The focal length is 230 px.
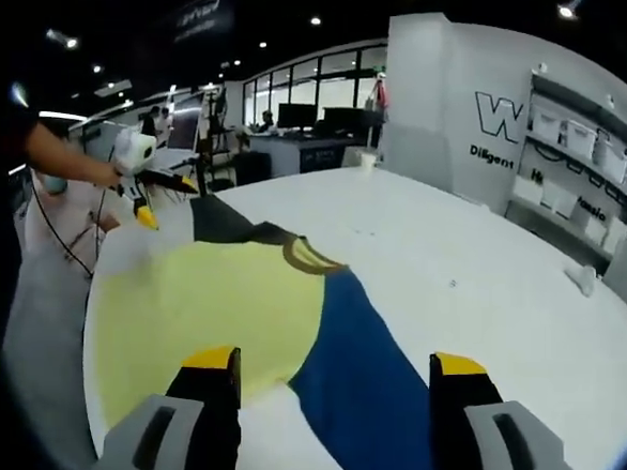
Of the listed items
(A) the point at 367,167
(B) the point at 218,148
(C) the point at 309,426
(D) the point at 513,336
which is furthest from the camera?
(B) the point at 218,148

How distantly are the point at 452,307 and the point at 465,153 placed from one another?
2.393 meters

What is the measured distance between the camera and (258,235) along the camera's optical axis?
1.452 ft

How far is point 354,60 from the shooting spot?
3077mm

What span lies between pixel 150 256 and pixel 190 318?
0.228 m

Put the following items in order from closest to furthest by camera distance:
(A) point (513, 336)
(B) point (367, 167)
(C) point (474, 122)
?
(A) point (513, 336), (B) point (367, 167), (C) point (474, 122)

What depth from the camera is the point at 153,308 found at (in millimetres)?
269

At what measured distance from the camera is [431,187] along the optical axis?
85.0 centimetres

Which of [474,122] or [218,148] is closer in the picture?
[474,122]

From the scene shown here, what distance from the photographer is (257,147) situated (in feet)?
8.808

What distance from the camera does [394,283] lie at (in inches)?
13.43

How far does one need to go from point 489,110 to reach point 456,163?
2.492ft

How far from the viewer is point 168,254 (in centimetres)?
39.4

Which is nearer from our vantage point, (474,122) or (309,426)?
(309,426)

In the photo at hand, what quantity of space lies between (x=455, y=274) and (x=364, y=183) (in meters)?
0.531

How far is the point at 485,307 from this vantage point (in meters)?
0.278

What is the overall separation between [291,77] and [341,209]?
208.11 inches

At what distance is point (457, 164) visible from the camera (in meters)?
2.049

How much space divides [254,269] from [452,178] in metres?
1.230

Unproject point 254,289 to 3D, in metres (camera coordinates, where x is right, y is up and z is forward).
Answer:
(-0.089, -0.079, 0.320)

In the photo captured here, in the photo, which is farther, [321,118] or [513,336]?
[321,118]

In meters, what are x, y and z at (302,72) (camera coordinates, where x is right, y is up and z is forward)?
(-0.320, 3.621, 4.078)

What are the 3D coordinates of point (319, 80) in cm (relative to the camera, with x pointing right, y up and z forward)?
(5.7, 315.4, 384.4)
